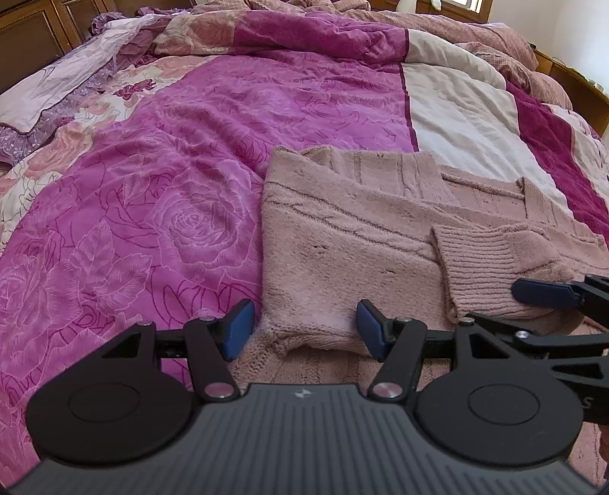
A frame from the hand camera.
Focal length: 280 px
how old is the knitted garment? can't tell from the photo
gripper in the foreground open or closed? It's open, with a gap between the two fingertips.
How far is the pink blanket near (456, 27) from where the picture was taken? Roughly 712 millimeters from the viewpoint.
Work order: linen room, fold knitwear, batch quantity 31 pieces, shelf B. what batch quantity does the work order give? 31 pieces
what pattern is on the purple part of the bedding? roses and leaves
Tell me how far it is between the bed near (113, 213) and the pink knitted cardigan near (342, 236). About 198 millimeters, straight-line.
